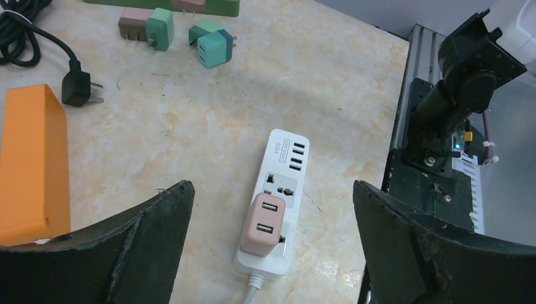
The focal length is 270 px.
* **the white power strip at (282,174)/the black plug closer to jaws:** white power strip
